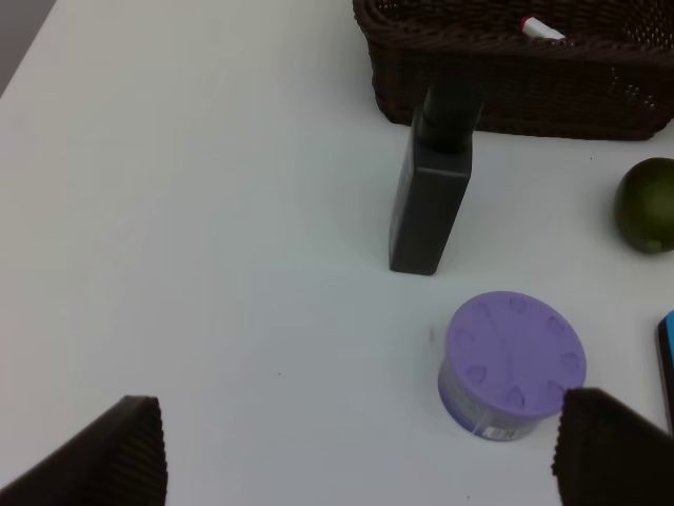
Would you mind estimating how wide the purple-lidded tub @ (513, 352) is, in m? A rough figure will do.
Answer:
0.09 meters
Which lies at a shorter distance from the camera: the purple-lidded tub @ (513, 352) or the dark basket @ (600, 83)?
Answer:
the purple-lidded tub
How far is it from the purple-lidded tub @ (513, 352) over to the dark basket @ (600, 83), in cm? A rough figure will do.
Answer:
23 centimeters
